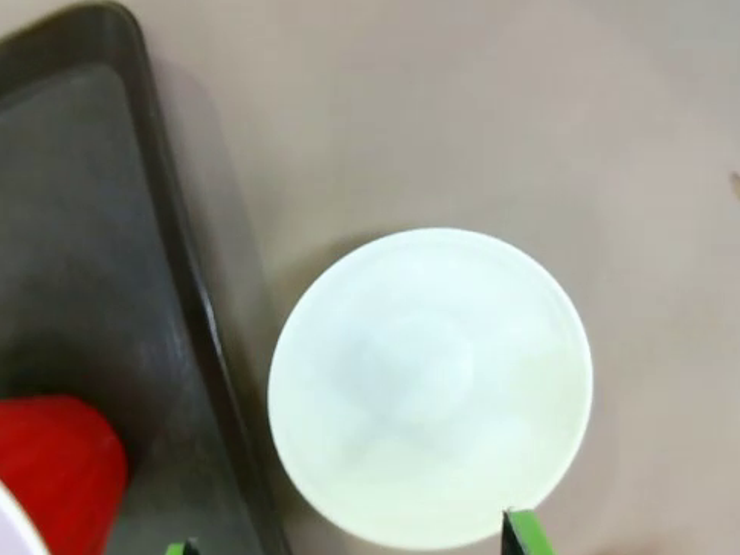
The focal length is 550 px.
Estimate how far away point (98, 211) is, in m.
0.212
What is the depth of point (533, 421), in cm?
21.9
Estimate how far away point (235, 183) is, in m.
0.217
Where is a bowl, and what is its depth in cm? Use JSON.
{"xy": [431, 386], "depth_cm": 22.2}
